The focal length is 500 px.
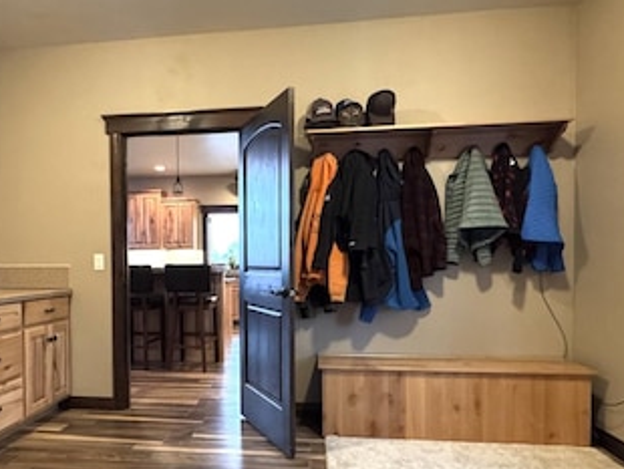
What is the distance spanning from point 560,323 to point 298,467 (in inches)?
73.6

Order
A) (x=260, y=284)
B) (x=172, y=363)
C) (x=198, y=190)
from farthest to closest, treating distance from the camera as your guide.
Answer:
1. (x=198, y=190)
2. (x=172, y=363)
3. (x=260, y=284)

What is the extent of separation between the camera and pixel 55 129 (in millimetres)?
3268

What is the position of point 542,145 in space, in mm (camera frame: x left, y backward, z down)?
(-1287, -3278, -486)

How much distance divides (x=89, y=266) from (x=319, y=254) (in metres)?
1.57

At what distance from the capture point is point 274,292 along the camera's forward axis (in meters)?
2.71

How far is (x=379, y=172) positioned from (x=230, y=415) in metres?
1.82

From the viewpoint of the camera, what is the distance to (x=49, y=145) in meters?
3.26

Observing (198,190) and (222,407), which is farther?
(198,190)

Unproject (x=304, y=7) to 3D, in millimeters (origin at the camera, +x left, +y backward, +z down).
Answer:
(84, -3085, -1292)

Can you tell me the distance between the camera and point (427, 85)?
11.0 ft

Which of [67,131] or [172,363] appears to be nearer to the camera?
[67,131]

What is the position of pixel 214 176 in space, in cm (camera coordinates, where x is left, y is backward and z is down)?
(159, -782, -87)

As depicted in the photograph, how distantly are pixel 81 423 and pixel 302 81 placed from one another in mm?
2568

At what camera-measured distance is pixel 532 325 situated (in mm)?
3292

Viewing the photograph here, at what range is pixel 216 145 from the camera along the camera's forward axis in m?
5.93

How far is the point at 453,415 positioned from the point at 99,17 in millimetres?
3097

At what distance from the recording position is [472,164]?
3.13 meters

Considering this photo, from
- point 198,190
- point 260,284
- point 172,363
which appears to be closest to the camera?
point 260,284

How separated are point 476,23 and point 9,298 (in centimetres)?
315

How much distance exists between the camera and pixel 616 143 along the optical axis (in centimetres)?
293

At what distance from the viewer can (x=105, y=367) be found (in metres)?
3.18
